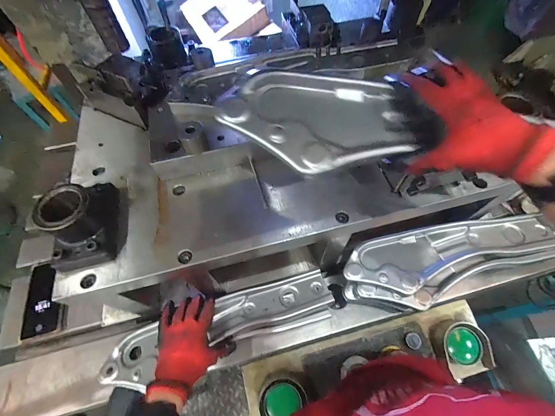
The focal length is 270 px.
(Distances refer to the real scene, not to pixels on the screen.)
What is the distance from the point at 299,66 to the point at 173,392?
572mm

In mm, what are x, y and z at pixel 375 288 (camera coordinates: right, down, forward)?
(183, 152, 497)

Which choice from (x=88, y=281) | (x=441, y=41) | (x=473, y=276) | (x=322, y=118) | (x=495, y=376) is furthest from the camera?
(x=495, y=376)

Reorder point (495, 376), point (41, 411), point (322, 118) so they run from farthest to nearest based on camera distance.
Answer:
1. point (495, 376)
2. point (41, 411)
3. point (322, 118)

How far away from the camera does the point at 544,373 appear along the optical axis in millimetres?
1166

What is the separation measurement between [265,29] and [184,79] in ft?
2.371

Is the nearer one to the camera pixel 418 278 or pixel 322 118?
pixel 322 118

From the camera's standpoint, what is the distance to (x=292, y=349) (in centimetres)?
53.9

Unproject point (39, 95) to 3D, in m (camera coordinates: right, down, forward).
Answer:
(-0.792, -0.375, 0.884)

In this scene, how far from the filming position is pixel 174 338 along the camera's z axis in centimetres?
43.1

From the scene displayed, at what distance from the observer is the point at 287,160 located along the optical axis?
11.03 inches

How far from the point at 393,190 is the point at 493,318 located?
1.329 meters

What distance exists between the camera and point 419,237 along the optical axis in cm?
54.7

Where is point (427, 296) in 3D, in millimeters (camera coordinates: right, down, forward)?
(277, 163, 489)

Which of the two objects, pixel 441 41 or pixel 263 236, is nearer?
pixel 263 236

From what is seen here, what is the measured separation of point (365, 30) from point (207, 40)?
0.811 meters

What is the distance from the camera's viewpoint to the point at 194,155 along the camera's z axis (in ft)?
1.363

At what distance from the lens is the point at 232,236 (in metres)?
0.413

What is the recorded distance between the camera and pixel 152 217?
420 millimetres

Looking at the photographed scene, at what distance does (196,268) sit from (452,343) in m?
0.563

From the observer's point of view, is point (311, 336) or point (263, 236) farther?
point (311, 336)

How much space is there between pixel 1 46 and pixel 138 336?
918 millimetres

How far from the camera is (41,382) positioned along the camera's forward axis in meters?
0.500
